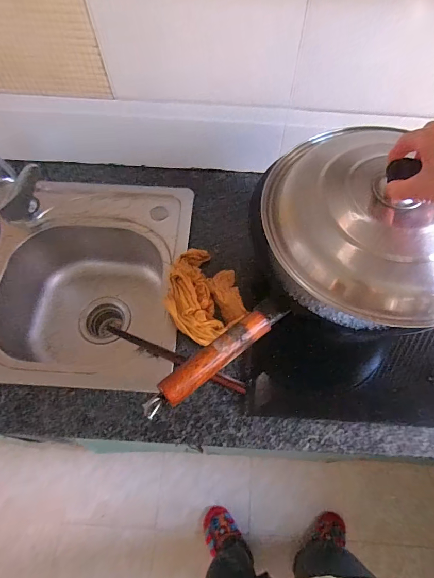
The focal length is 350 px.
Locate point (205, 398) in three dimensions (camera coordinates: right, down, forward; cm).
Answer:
(-1.7, 17.3, 52.6)

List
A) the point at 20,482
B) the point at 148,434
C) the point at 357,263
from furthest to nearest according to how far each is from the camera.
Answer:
the point at 20,482 → the point at 148,434 → the point at 357,263

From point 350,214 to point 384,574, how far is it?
49.03 inches

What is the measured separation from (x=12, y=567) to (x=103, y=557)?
11.08 inches

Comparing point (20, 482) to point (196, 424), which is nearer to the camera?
point (196, 424)

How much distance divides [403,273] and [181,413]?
364 mm

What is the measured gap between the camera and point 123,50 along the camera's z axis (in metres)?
0.576

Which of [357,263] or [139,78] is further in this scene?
[139,78]

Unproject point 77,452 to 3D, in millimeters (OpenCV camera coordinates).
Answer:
(-488, 585, 1194)

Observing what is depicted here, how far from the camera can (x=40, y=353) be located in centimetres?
72.3

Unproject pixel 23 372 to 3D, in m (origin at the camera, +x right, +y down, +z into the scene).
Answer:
(-0.310, 0.140, 0.562)

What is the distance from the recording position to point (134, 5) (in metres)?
0.530

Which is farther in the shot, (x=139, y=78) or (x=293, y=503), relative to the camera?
(x=293, y=503)

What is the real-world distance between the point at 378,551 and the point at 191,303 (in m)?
1.138

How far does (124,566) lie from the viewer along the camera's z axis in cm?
100.5

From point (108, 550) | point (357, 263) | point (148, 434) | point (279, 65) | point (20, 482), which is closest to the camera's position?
point (357, 263)

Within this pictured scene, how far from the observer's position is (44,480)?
45.78 inches

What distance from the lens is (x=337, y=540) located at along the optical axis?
3.218 ft

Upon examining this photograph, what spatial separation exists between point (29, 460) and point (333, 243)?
130.2 cm

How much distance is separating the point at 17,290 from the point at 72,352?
17.6 centimetres

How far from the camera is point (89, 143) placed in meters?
0.727

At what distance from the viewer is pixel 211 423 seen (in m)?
0.509

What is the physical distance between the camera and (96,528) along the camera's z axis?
1.066 meters
